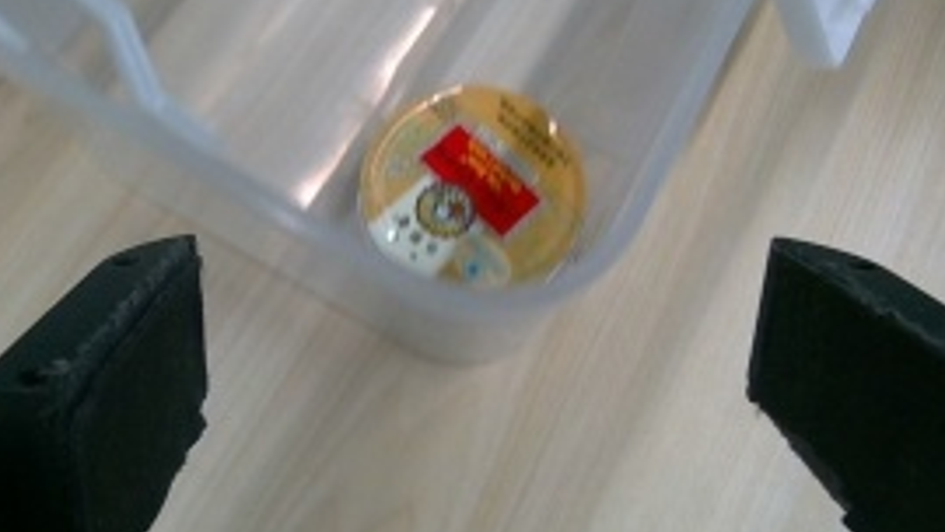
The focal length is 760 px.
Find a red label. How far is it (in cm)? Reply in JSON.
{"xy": [474, 187], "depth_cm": 23.4}
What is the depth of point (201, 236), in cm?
25.8
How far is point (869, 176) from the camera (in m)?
0.264
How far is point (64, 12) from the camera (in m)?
0.288
